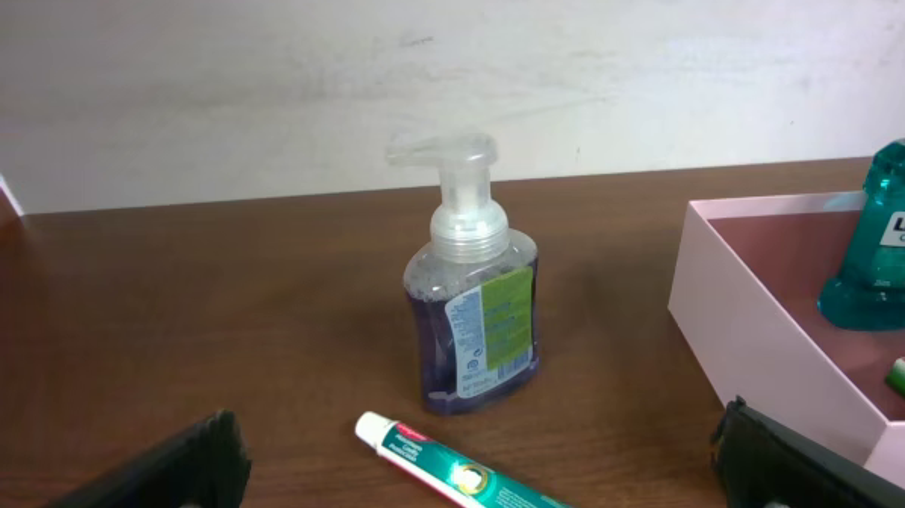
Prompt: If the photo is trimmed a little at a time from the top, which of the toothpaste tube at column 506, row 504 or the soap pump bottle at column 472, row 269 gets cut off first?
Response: The soap pump bottle.

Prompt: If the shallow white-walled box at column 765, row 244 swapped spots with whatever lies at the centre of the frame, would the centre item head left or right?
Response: Right.

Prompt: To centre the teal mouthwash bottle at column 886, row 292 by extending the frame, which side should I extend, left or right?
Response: Right.

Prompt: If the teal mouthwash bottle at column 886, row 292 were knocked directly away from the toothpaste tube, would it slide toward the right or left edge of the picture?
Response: Right.

